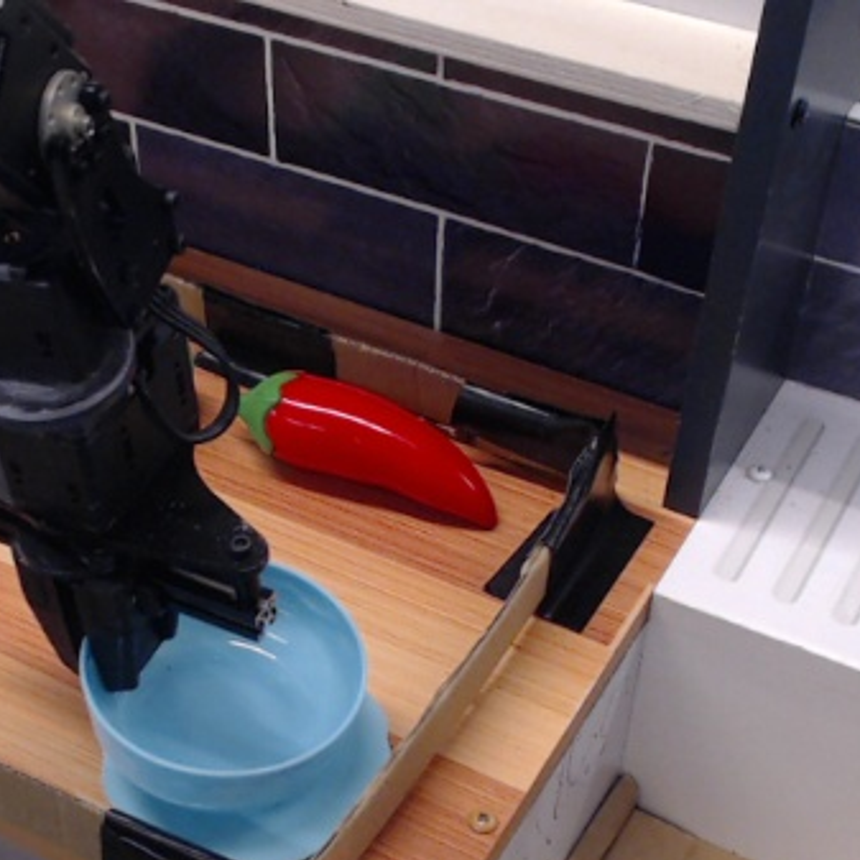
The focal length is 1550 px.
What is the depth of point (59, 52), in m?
0.281
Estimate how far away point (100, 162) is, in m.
0.299
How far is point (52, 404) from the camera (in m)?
0.335
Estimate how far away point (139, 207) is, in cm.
32.2
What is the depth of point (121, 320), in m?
0.327
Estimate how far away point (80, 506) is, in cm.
36.4
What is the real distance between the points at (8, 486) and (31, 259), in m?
0.083
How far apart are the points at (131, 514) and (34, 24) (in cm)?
13.1
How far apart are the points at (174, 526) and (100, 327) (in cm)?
5.7
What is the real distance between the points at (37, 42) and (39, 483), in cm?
11.7
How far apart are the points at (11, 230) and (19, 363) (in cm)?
2.9
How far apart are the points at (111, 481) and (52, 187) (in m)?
0.086
